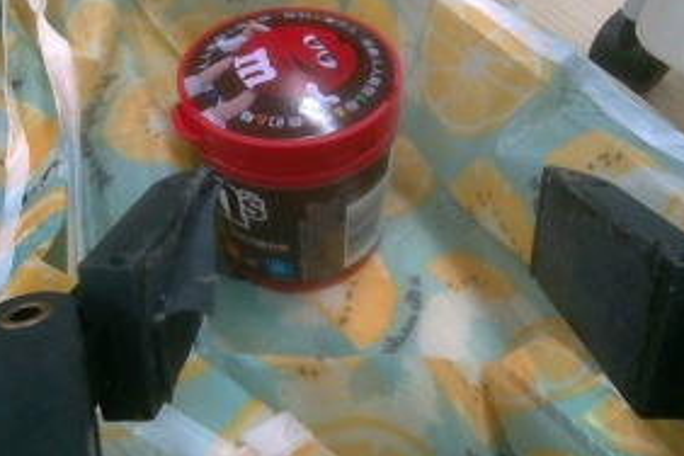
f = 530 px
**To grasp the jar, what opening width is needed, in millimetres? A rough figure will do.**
approximately 59 mm

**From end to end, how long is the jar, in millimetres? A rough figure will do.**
approximately 89 mm

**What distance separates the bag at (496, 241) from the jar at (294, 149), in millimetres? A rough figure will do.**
approximately 90 mm

